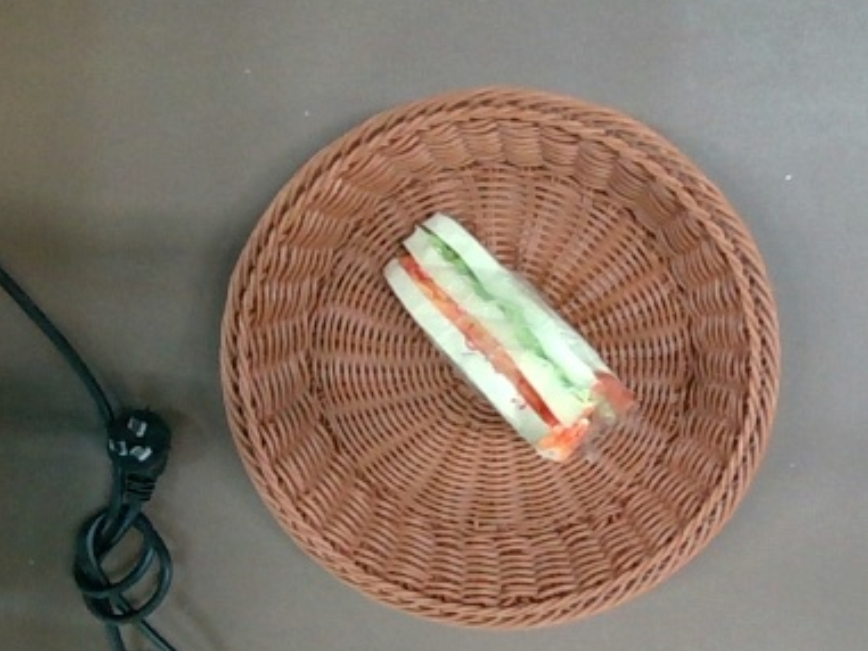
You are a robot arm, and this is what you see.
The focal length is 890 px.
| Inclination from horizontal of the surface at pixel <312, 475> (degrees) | 59 |
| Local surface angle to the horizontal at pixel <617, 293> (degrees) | 8 |
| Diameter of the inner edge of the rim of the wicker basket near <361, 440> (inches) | 10.7 |
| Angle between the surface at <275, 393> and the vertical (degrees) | 29 |
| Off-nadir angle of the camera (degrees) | 13 |
